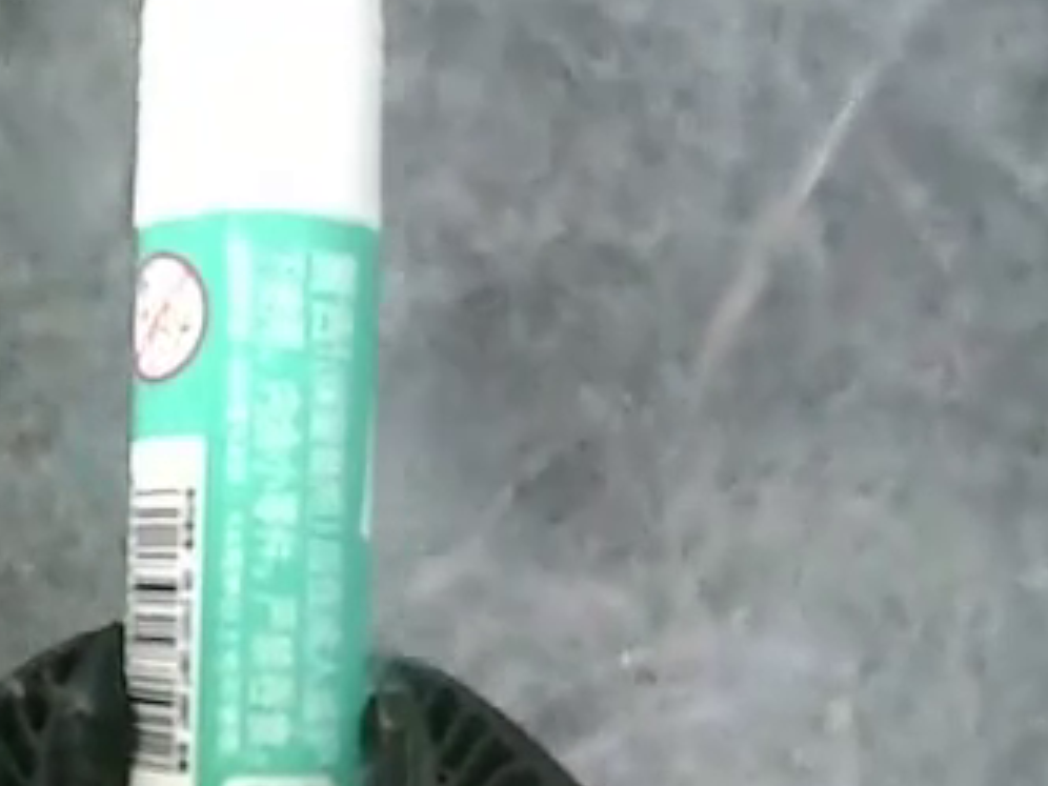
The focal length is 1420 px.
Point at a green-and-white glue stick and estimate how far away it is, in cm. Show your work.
Location: (257, 396)
Edge pixels: (131, 470), (371, 476)
Apparent size = sqrt((371 - 131)^2 + (476 - 470)^2) = 240 px
True size: about 2.2 cm
Distance = focal length * true size / apparent size = 1420 * 2.2 / 240 = 13.0 cm
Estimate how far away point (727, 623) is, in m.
0.166
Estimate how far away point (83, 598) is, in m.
0.168
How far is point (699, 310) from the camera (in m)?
0.155
